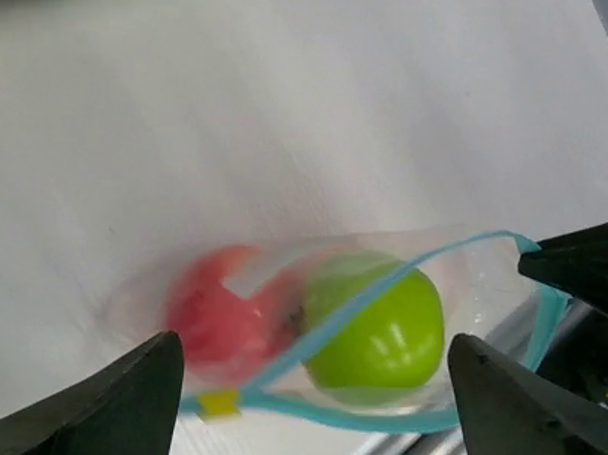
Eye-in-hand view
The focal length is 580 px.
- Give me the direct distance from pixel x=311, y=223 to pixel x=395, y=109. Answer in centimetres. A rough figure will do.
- roughly 13 cm
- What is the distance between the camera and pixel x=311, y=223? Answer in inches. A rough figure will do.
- roughly 17 in
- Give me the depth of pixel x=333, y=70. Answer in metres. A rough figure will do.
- roughly 0.46 m
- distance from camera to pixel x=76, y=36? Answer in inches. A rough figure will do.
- roughly 15 in
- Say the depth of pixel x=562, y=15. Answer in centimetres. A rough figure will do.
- roughly 61 cm
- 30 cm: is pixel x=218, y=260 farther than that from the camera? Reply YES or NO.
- YES
